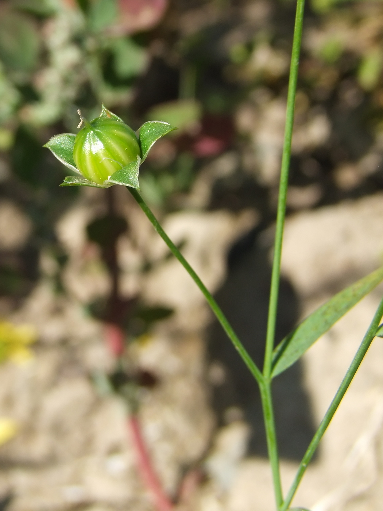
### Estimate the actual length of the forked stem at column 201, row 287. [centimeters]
2.5

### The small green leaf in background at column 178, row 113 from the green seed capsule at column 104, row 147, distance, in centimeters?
6.4

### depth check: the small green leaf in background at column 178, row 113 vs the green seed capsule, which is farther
small green leaf in background

